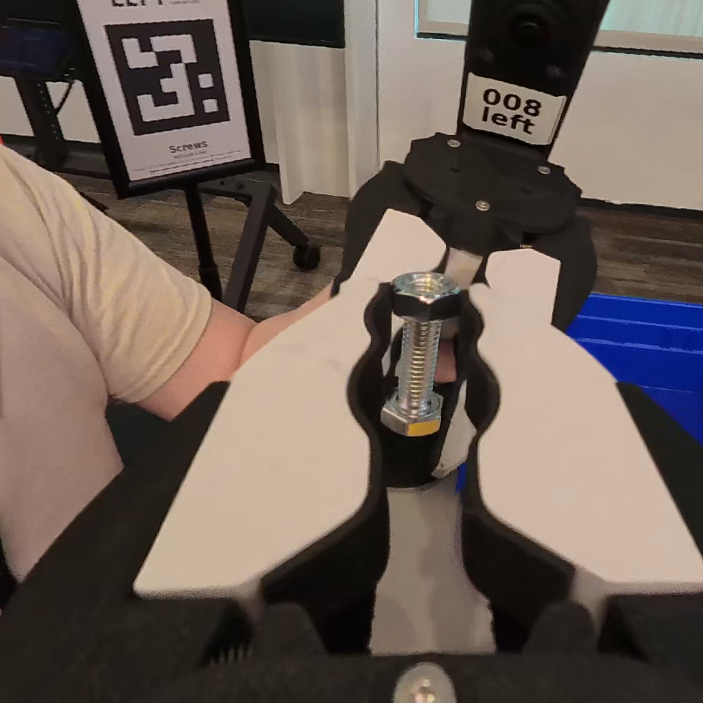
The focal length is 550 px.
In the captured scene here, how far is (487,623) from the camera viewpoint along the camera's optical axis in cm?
38.2

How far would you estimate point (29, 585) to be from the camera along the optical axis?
2.83 inches

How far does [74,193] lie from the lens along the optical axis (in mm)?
407

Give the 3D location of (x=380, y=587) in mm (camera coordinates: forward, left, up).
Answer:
(411, -25, -169)

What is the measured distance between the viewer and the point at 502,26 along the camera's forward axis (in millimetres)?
176

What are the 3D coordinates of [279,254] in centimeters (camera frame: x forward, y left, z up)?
(235.8, 27.9, 41.8)

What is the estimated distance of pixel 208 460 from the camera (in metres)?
0.085

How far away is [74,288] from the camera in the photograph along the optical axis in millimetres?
394

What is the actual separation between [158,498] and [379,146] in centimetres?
306.4

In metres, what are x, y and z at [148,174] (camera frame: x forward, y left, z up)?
(0.914, 0.313, 0.285)

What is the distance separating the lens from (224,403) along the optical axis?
0.095m

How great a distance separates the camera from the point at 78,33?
2.530 feet

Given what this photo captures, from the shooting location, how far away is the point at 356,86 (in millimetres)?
2440
